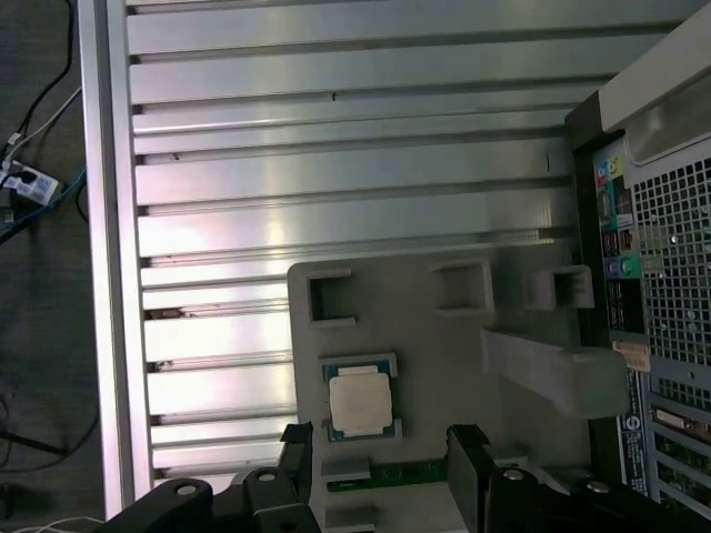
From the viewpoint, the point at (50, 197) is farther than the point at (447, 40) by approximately 30 inches.
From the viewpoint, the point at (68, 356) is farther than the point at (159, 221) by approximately 31 inches.
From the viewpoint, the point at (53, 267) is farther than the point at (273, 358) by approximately 31 inches.
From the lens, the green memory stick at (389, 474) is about 12 inches away.
